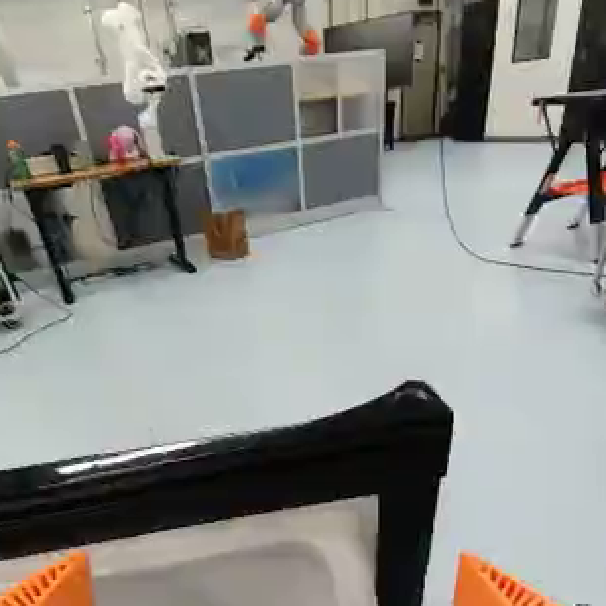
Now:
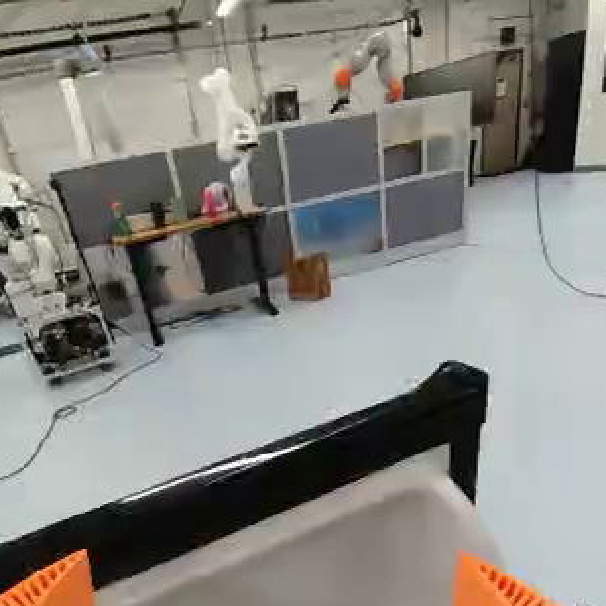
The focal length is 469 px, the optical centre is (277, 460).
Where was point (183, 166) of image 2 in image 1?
[87, 106]
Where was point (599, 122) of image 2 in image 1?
[507, 92]
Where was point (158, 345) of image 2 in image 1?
[68, 302]
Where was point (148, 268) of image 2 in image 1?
[53, 217]
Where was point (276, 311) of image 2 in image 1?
[193, 269]
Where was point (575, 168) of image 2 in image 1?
[486, 137]
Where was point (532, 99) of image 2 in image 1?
[448, 64]
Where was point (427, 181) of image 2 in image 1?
[343, 141]
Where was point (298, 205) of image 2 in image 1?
[213, 157]
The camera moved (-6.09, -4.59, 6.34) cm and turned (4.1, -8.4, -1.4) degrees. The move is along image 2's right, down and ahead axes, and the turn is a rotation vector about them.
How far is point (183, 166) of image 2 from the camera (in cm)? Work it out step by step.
Same point in image 1: (87, 106)
Lens distortion: too large to triangulate
Estimated depth ~ 322.2 cm
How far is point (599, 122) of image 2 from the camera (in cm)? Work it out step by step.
Same point in image 1: (507, 92)
Lens distortion: too large to triangulate
Estimated depth ~ 679.0 cm
